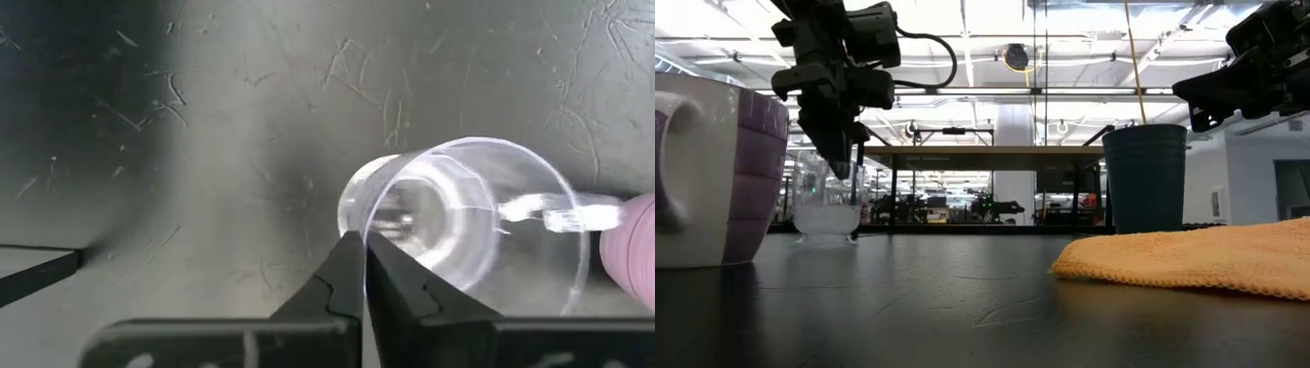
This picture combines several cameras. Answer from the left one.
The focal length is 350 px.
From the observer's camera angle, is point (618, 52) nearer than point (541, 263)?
No

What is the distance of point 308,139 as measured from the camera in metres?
0.189

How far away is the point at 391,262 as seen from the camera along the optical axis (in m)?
0.081

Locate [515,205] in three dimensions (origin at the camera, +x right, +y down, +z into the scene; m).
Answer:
(0.082, 0.009, 0.148)

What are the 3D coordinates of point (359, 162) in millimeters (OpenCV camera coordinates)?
(18, -12, 193)

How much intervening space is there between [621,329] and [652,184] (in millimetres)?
250

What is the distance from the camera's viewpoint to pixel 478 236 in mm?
159

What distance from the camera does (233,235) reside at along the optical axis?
18.8cm

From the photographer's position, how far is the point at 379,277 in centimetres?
8.1

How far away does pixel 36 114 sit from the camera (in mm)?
175

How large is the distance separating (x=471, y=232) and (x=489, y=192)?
0.81 inches

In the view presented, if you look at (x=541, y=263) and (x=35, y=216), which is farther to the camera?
(x=35, y=216)

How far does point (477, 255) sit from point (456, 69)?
0.347 ft

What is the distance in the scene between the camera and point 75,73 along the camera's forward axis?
0.576 feet

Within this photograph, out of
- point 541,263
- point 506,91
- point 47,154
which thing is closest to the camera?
point 541,263

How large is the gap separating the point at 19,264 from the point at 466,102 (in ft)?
0.835

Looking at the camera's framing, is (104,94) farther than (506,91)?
No

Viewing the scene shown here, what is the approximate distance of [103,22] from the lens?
17.6 centimetres

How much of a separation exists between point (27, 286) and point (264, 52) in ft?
0.496

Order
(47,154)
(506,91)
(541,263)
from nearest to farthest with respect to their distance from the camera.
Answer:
1. (541,263)
2. (47,154)
3. (506,91)

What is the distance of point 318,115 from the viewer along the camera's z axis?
18.9 cm

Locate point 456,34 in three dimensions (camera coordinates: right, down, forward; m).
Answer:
(0.072, -0.085, 0.195)

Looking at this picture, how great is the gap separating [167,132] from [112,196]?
0.044 meters
